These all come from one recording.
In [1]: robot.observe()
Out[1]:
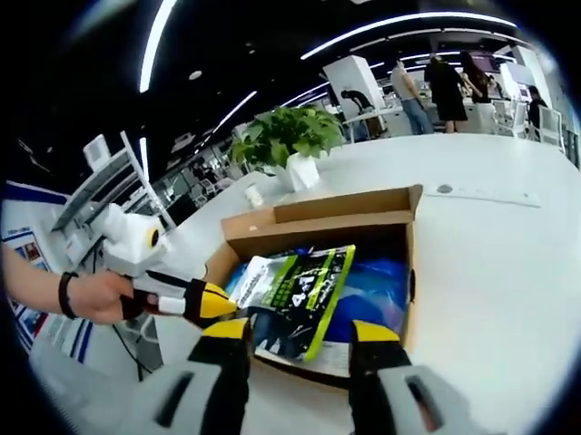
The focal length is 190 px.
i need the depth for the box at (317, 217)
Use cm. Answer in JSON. {"estimate_cm": 38.6}
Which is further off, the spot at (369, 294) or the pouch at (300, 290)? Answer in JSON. {"estimate": "pouch at (300, 290)"}
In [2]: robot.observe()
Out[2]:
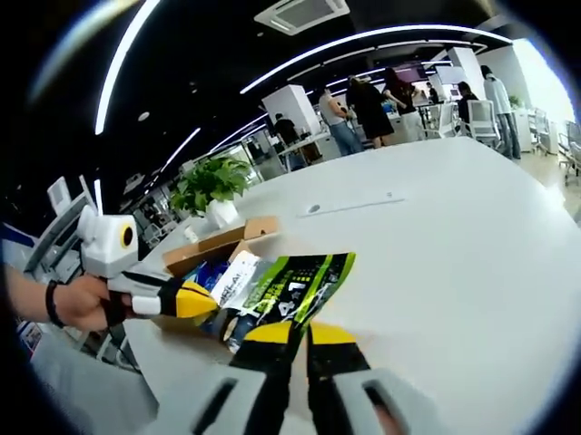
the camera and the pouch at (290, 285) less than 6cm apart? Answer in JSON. {"estimate": false}
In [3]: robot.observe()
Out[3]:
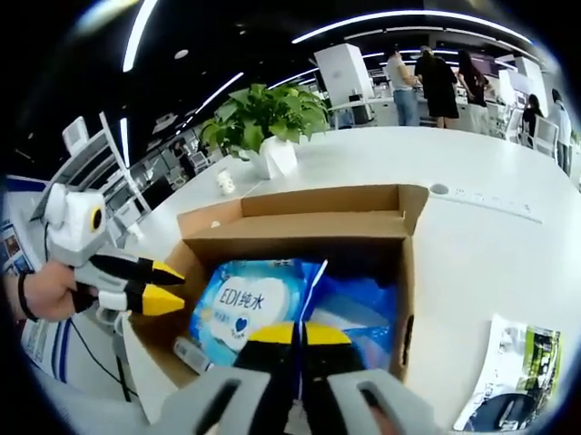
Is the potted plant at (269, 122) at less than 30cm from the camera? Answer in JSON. {"estimate": false}
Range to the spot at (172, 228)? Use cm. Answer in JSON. {"estimate_cm": 59.0}
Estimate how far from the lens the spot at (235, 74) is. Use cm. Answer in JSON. {"estimate_cm": 364.7}
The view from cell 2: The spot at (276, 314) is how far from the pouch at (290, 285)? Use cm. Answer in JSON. {"estimate_cm": 2.9}
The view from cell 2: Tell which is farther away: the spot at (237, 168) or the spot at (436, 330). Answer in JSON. {"estimate": "spot at (237, 168)"}
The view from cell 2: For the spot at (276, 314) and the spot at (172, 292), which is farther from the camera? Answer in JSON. {"estimate": "spot at (172, 292)"}
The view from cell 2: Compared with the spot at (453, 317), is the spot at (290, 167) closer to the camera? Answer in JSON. {"estimate": false}
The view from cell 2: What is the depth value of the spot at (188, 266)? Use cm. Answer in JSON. {"estimate_cm": 41.0}
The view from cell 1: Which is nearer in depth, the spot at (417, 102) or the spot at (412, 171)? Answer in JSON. {"estimate": "spot at (412, 171)"}
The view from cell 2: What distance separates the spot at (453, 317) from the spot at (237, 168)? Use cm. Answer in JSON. {"estimate_cm": 82.0}
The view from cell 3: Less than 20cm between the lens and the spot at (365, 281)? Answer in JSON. {"estimate": true}
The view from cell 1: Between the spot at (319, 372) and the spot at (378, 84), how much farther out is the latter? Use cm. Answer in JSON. {"estimate_cm": 408.6}
